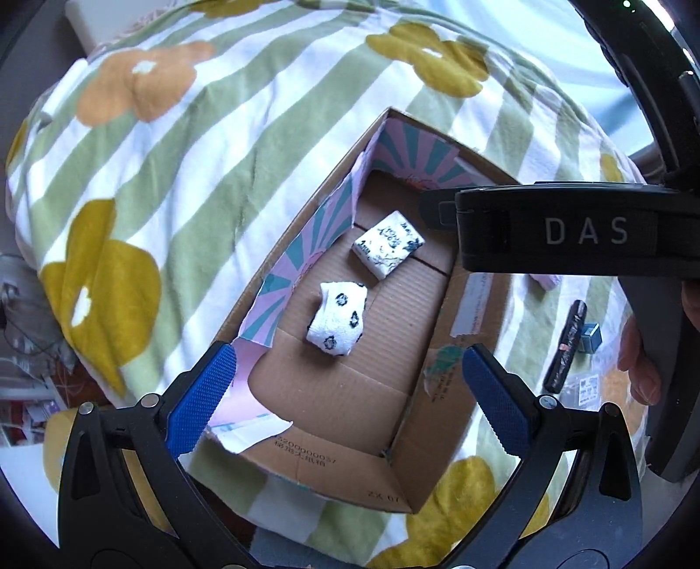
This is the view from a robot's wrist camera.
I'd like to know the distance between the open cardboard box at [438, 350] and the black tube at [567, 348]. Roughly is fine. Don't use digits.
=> twenty-four centimetres
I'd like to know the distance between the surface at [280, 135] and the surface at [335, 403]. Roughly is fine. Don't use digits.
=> thirty-two centimetres
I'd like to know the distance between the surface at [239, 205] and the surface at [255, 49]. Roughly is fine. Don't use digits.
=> thirty-three centimetres
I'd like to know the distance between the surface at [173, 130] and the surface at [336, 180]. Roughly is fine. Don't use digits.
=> twenty-eight centimetres
